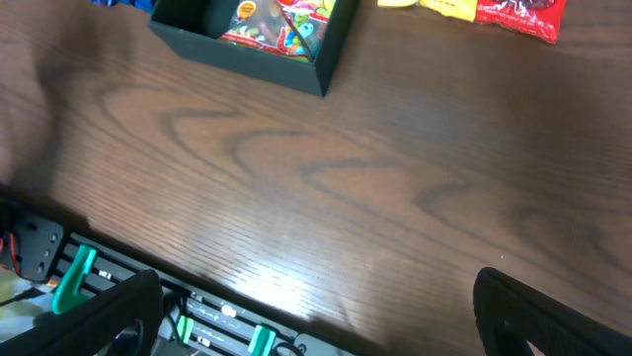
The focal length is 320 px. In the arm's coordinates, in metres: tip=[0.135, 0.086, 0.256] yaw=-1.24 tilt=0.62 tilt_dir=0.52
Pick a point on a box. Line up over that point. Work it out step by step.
Box: pixel (190, 23)
Going straight down, the gripper lands at: (345, 250)
Gap right in the image ≈ -0.192 m
Gap up in the image ≈ 0.281 m
Image right, in the arm's axes = (cos(yaw), sin(yaw)) = (cos(-1.24), sin(-1.24)) = (0.325, -0.946)
Image up, in the arm's axes = (-sin(yaw), cos(yaw)) = (0.946, 0.325)
Move = gap right * image right + gap up * image up = -0.192 * (0.325, -0.946) + 0.281 * (0.946, 0.325) = (0.203, 0.273) m
Target = tip + move = (0.135, 0.086) + (0.203, 0.273) = (0.338, 0.359) m
Length of the move = sqrt(0.203^2 + 0.273^2) = 0.340 m
Lined up to begin with (within 0.02 m)? 0.340 >= 0.02, so no
